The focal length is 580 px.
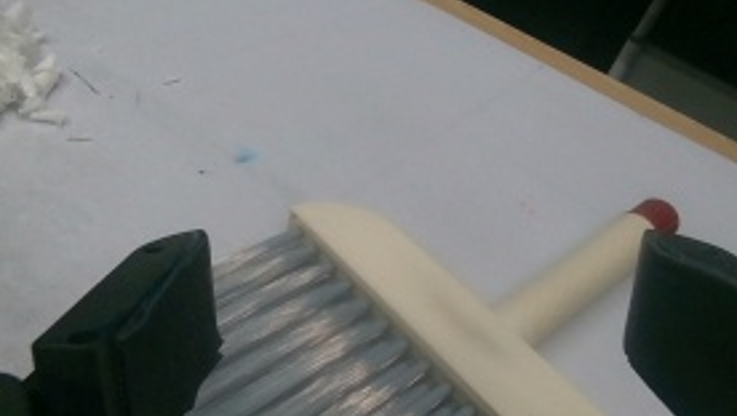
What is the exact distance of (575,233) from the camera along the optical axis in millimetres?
289

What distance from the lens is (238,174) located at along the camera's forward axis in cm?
25.6

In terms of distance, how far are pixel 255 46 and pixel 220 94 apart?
0.062 meters

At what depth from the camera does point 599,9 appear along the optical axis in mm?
1663

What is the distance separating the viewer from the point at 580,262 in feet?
0.855

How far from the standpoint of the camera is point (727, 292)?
2.97 inches

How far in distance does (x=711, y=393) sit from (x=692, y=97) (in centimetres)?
173.1

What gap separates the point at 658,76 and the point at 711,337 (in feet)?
5.692

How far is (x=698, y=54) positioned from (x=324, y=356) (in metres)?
1.644

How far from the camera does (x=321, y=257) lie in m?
0.223

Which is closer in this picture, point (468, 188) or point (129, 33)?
point (468, 188)

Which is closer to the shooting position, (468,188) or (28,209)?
(28,209)

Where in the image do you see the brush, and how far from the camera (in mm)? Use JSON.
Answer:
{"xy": [439, 382], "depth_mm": 189}

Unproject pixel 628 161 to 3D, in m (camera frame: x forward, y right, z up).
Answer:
(0.363, 0.163, 0.029)

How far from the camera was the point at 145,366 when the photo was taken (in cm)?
7.0

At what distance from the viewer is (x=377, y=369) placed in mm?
186

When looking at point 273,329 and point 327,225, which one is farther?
point 327,225

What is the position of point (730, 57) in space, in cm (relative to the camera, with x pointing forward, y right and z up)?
(147.1, 91.2, 37.9)
